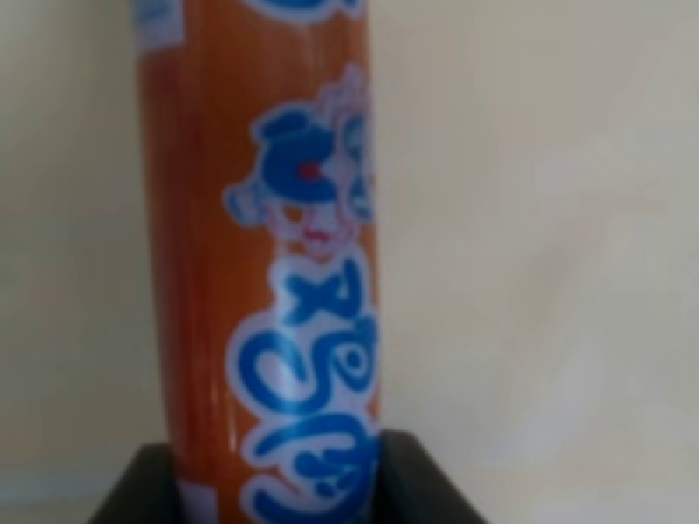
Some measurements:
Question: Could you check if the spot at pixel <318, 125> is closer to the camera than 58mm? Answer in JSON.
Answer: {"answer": false}

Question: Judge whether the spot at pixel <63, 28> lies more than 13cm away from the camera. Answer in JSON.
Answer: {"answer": true}

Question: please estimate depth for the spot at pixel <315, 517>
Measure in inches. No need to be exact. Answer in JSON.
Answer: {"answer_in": 4}

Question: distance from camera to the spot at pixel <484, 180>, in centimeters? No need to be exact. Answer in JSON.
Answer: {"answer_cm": 21}

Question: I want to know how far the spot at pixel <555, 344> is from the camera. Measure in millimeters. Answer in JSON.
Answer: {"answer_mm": 201}

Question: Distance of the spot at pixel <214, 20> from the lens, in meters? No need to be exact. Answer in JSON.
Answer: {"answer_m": 0.09}

